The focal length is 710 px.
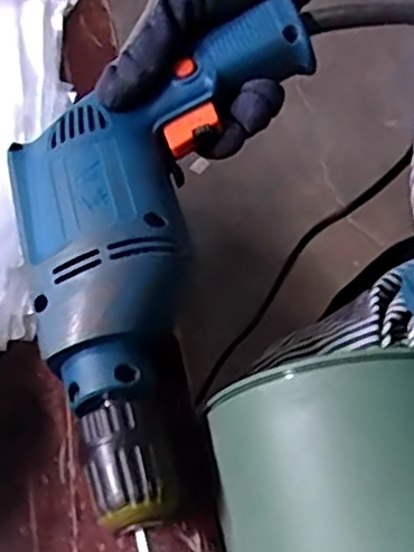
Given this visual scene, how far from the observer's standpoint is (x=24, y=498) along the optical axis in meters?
0.332

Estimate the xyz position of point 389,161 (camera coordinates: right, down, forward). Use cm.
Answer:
(33.6, -21.4, 133.0)

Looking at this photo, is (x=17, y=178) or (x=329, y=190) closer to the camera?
(x=17, y=178)

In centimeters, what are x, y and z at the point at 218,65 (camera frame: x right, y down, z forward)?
(0.6, -11.0, 36.4)

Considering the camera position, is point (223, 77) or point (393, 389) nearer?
point (393, 389)

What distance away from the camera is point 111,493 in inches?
11.45

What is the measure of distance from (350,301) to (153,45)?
281 mm

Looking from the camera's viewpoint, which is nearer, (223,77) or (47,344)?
(47,344)

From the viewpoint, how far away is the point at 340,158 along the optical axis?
1305 millimetres

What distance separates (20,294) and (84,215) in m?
0.071

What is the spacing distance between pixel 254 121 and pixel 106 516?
209mm

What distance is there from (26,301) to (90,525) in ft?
0.385

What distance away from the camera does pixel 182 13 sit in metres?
0.358

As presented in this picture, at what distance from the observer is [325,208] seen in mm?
1313

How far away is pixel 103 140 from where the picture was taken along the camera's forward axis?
0.351 metres

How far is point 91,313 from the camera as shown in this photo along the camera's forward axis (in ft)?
1.017

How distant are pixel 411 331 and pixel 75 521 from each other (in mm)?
223

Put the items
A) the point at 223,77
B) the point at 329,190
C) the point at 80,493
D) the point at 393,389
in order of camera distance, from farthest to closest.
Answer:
the point at 329,190 → the point at 223,77 → the point at 80,493 → the point at 393,389

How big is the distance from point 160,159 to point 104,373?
0.384 feet

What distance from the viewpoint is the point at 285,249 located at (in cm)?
128.6

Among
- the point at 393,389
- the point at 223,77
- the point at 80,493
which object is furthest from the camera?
the point at 223,77

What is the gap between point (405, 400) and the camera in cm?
30.0

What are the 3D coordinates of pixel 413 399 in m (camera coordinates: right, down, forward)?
(0.082, 0.049, 0.300)
